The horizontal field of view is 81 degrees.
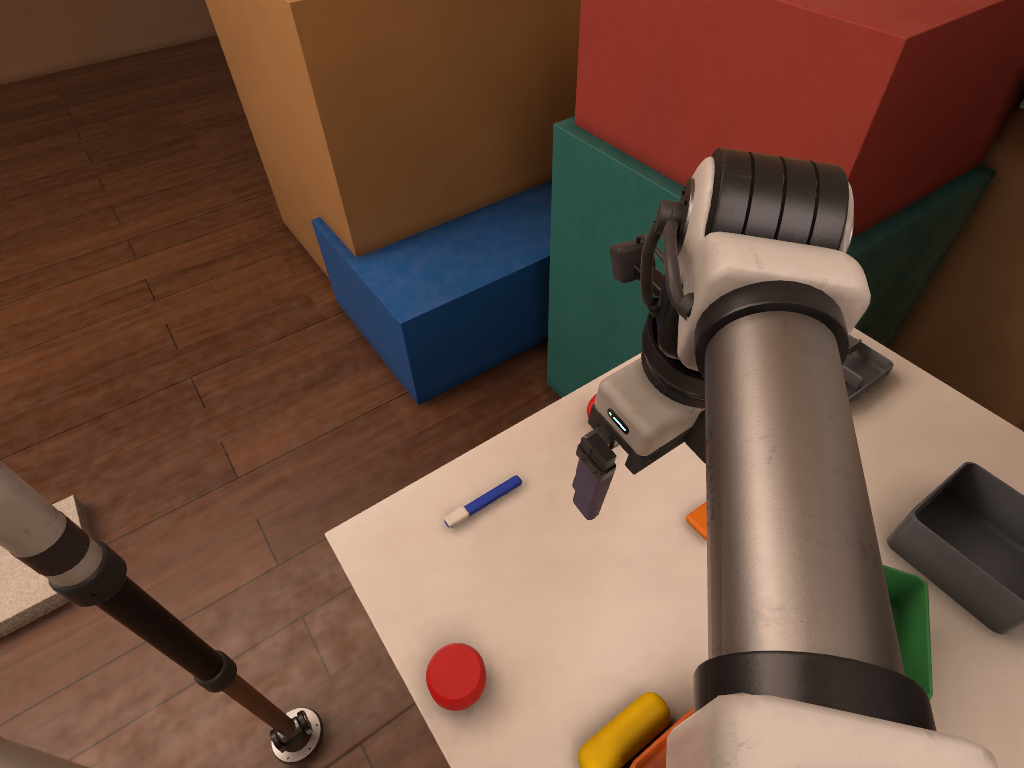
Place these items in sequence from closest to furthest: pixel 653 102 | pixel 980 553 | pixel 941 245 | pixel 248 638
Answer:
pixel 980 553, pixel 653 102, pixel 941 245, pixel 248 638

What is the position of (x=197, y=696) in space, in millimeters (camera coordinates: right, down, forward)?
(-646, 641, 1237)

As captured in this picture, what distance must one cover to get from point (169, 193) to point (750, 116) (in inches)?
99.19

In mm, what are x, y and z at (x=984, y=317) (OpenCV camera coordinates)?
(913, -128, 1164)

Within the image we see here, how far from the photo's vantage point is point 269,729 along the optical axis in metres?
1.193

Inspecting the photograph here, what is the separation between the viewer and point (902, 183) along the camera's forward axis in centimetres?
90.7

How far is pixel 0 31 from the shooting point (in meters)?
3.281

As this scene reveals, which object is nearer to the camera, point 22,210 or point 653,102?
point 653,102

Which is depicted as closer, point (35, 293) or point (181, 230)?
point (35, 293)

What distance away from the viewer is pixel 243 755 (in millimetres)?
1164

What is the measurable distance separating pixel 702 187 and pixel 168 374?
196.1cm

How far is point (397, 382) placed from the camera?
5.928 ft

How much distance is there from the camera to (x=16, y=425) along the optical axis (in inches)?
68.23

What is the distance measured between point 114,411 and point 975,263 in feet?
7.051

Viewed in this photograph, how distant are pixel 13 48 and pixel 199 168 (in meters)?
1.756

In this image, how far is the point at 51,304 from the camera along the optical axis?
2095 mm

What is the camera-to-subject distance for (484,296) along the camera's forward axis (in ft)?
5.326

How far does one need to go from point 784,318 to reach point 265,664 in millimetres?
1377

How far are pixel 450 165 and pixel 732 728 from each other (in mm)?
1722

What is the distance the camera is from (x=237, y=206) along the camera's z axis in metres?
2.489

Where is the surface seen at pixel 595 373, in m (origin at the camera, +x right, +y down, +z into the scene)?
(0.210, -0.026, 1.518)

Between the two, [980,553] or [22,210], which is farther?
[22,210]

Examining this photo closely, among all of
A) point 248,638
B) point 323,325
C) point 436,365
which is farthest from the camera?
point 323,325
